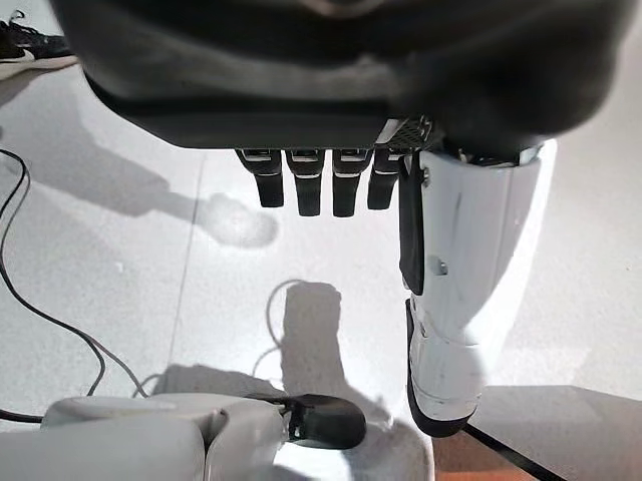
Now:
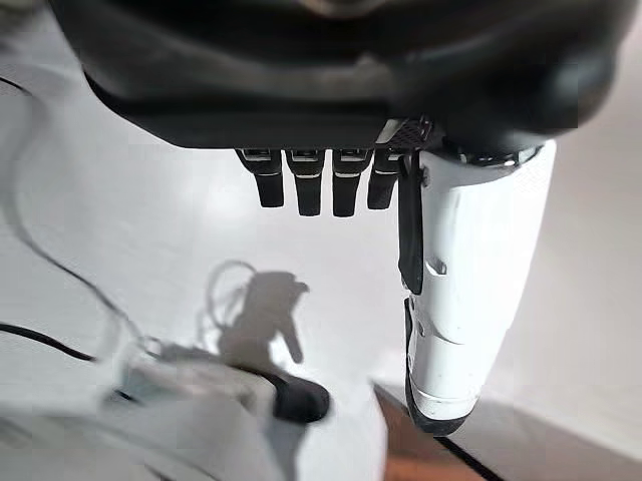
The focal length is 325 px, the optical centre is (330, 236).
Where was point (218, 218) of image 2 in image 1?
[207, 239]
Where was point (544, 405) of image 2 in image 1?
[613, 379]
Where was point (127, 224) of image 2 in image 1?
[114, 262]
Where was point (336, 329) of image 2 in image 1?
[354, 333]
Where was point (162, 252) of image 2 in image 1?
[153, 284]
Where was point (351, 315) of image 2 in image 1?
[369, 315]
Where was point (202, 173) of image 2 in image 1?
[184, 196]
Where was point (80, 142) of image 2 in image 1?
[58, 189]
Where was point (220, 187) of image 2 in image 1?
[205, 206]
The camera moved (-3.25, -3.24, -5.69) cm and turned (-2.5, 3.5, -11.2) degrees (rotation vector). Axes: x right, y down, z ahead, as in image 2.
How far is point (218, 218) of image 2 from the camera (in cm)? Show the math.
In image 1: (207, 239)
Lens distortion: small
Without the rotation = (207, 239) rotated by (2.5, -3.5, 11.2) degrees = (187, 198)
Parallax in x = 187 - 218 = -31 px
Pixels from centre = 187 - 330 = -143 px
Depth = (focal length * move right - pixels from centre * move ahead) / parallax = (325 * (-3.25) - (-143) * (-5.69)) / (-31) = (-1056.25 - 813.67) / (-31) = -1869.92 / (-31) = 60.3 cm
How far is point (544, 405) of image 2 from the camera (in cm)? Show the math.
In image 1: (613, 379)
Lens distortion: small
Without the rotation = (613, 379) rotated by (2.5, -3.5, 11.2) degrees = (546, 403)
Parallax in x = 546 - 544 = 2 px, too small to triangulate
Depth by eye ~ 61.7 cm
